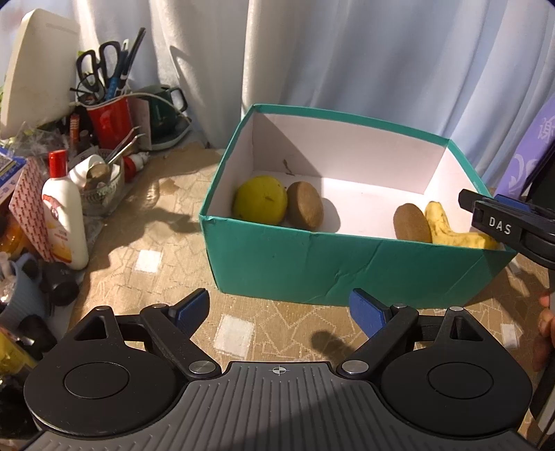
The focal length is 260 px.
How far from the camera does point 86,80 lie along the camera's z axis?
302mm

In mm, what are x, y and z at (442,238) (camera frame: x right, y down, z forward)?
(202, 11, 273)

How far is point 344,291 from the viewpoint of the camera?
0.730 ft

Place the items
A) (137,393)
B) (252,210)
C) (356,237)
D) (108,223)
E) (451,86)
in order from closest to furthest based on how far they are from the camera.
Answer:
(137,393) < (356,237) < (252,210) < (108,223) < (451,86)

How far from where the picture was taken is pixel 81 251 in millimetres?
257

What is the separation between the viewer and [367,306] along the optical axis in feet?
0.36

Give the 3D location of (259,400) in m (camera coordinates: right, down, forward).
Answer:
(-0.004, 0.040, 0.051)

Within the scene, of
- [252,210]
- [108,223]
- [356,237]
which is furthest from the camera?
[108,223]

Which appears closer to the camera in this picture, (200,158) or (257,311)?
(257,311)

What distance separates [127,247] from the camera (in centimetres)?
28.2

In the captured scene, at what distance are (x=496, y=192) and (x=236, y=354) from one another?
492mm

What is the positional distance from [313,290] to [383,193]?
222mm

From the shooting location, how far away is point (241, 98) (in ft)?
1.32

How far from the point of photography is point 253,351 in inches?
8.54

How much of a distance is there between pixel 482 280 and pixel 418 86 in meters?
0.40

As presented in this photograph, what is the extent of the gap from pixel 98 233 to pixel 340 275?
0.32 metres

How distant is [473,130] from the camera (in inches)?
17.28

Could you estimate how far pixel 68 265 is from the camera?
250mm

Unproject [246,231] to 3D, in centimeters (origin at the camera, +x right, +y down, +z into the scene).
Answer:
(-2.1, 0.2, 17.5)

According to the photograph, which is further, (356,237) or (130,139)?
(130,139)

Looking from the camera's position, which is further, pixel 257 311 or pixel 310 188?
pixel 310 188

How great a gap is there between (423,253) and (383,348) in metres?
0.13

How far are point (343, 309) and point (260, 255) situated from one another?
114mm
